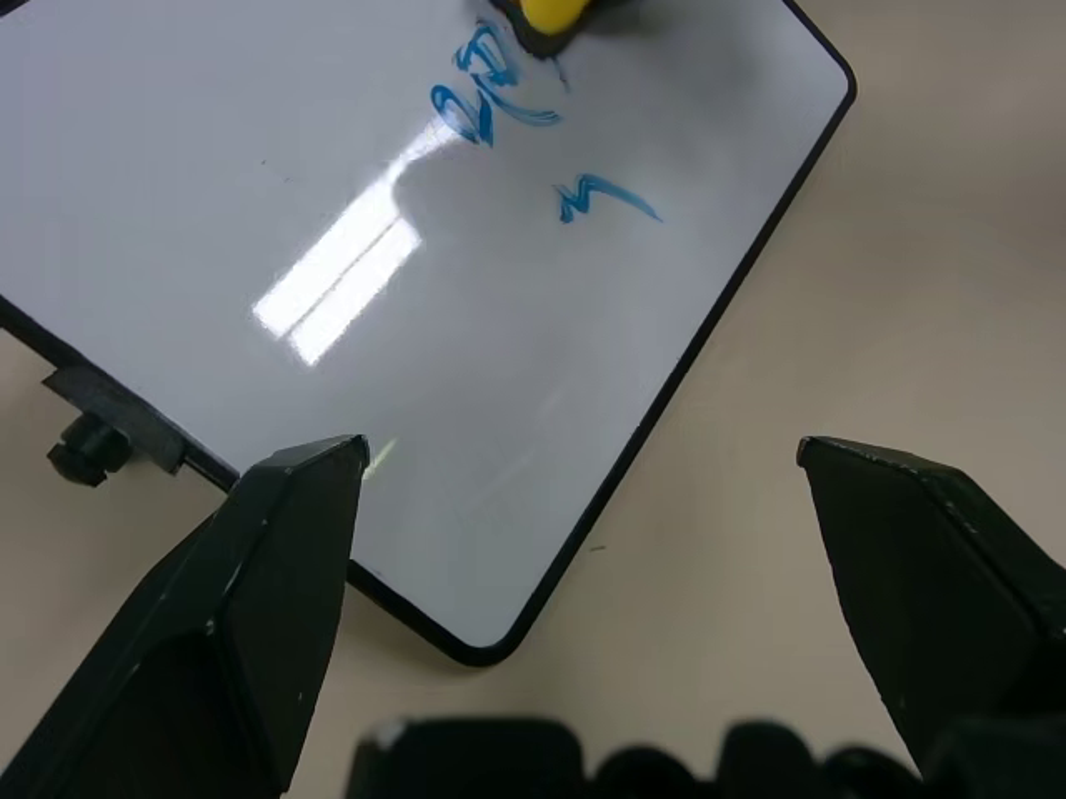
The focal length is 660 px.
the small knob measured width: 1.4 centimetres
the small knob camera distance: 13.9 centimetres
